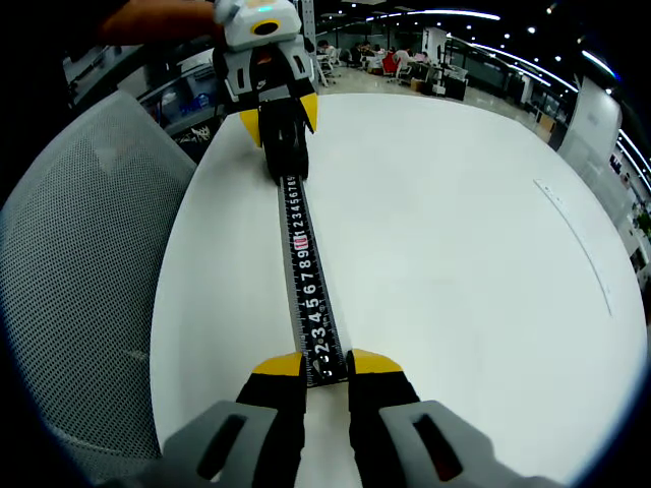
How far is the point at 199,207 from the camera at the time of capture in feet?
0.713

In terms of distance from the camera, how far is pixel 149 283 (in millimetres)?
178

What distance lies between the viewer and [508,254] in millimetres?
160

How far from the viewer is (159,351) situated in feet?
0.401

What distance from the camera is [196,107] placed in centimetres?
80.9

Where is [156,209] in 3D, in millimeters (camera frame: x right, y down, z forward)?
(-227, -56, 214)

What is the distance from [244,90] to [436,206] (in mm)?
243

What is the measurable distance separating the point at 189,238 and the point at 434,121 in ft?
1.591

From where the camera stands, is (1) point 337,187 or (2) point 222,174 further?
(2) point 222,174

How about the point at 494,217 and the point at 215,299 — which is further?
the point at 494,217

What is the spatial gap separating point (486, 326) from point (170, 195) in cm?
39.4

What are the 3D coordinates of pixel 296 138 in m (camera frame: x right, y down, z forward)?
(-0.031, -0.111, 0.189)

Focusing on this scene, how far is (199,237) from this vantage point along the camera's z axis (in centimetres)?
19.0

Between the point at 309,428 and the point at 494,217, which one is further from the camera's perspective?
the point at 494,217

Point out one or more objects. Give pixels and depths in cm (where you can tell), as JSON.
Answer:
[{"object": "case", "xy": [282, 138], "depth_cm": 18.7}, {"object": "grey mesh chair", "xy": [91, 273]}]

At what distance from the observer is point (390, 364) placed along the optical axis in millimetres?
87

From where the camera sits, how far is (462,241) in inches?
6.79

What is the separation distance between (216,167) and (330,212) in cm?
20.4
